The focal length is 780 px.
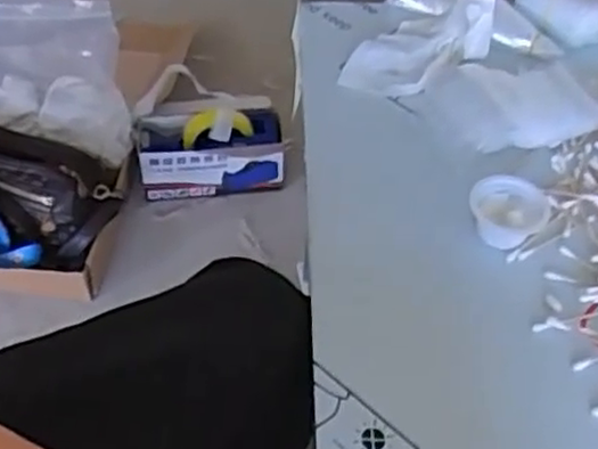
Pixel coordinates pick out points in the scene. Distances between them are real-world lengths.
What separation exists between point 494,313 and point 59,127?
73.7 centimetres

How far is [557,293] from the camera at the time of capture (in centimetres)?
51.7

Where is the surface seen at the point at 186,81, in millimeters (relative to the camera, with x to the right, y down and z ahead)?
(-178, -226, 1228)

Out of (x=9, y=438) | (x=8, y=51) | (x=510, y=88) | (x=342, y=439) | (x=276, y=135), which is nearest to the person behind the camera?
(x=9, y=438)

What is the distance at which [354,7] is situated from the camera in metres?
0.73

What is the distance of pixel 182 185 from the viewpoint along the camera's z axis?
45.41 inches

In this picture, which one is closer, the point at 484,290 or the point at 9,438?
the point at 9,438

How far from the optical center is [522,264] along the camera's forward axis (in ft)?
1.75

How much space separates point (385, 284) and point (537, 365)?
4.71 inches

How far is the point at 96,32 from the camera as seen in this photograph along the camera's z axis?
0.94m

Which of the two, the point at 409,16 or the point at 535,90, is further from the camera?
the point at 409,16

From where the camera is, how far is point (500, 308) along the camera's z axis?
518mm

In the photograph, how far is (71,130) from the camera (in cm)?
106.5

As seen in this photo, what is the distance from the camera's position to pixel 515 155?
0.59 m

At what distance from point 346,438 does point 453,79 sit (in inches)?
12.47

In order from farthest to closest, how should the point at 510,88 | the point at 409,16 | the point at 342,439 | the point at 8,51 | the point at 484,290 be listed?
the point at 8,51 > the point at 409,16 > the point at 510,88 > the point at 484,290 > the point at 342,439

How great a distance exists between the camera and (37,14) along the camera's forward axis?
90.5 centimetres

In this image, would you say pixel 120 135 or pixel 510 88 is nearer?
pixel 510 88

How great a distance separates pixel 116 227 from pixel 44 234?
0.478 ft

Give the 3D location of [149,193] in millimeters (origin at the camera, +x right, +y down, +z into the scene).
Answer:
(-222, -47, 1155)

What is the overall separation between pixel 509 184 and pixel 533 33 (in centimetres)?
19.0

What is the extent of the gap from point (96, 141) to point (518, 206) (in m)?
0.71

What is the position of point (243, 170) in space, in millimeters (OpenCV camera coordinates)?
(-83, -80, 1152)
